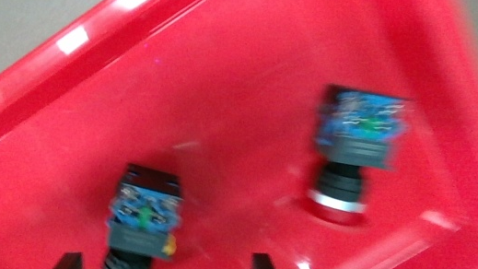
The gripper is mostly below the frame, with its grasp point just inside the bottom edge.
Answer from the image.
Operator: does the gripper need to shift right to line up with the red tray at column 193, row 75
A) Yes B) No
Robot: A
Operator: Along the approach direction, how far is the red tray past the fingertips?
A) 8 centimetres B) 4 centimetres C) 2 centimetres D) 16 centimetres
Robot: B
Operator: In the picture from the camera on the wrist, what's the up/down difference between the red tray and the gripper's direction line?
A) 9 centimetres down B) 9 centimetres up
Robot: B
